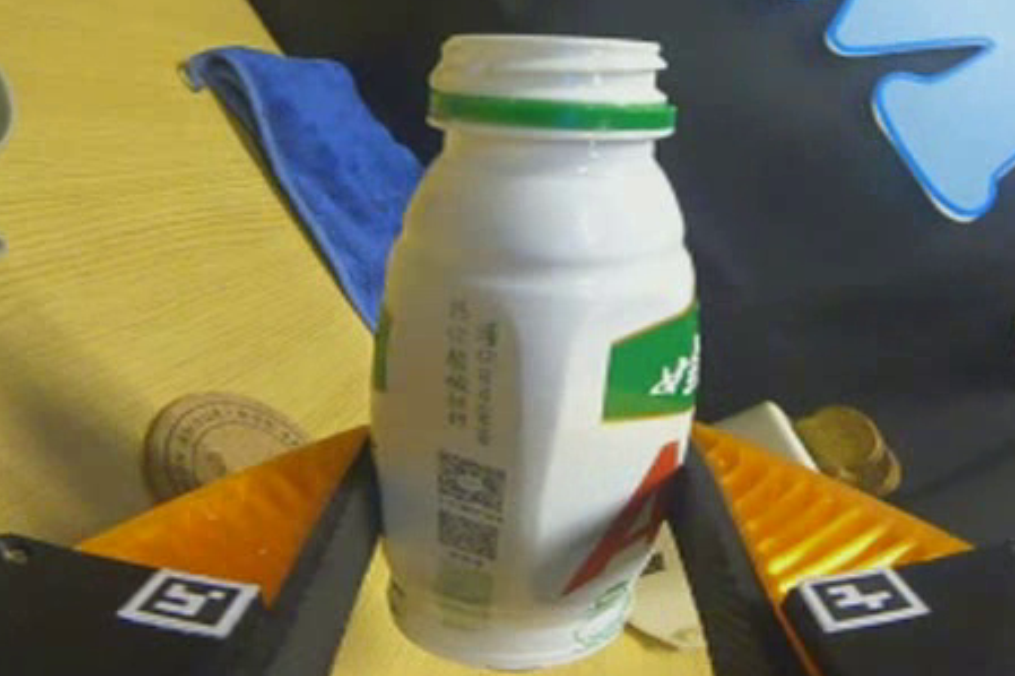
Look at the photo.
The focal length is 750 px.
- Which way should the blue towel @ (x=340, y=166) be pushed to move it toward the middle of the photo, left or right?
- right
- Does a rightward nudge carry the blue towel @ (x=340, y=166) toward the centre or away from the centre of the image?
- toward the centre
